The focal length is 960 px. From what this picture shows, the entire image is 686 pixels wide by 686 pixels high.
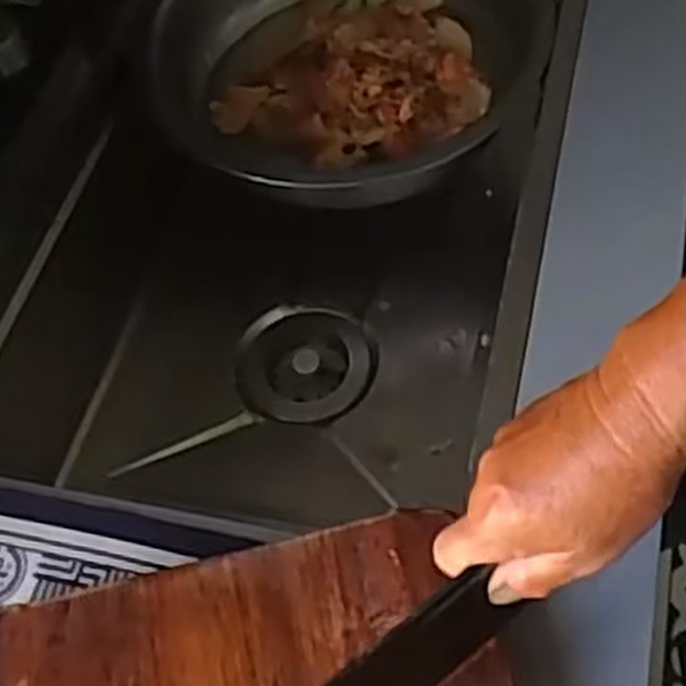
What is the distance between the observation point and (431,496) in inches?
29.67

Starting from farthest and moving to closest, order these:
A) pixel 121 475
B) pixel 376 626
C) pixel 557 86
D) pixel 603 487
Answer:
pixel 121 475 → pixel 557 86 → pixel 376 626 → pixel 603 487

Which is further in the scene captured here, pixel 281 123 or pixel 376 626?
pixel 281 123

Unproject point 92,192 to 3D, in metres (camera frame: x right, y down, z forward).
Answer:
(-0.203, -0.124, 0.809)

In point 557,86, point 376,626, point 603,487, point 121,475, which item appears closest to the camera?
point 603,487

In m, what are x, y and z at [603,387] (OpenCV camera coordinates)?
(0.108, 0.018, 0.391)

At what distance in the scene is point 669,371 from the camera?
0.365 meters

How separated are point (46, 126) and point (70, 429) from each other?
0.315 meters

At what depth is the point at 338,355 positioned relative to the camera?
0.884 meters

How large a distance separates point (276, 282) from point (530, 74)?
30.4cm

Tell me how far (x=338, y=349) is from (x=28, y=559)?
1.238ft

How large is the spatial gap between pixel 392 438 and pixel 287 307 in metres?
0.166

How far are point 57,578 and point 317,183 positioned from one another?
1.053ft

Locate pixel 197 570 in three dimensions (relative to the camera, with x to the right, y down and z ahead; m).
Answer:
(-0.074, 0.117, 0.513)

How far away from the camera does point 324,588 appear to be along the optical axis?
1.638 ft

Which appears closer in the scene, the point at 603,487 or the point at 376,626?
the point at 603,487

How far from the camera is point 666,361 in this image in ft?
1.202

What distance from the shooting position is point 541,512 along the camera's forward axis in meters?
0.382

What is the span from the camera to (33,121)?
732 mm

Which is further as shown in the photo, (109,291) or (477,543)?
(109,291)

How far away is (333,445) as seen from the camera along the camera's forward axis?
2.688 feet

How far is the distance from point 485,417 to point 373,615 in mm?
180

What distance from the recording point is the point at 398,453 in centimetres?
77.9
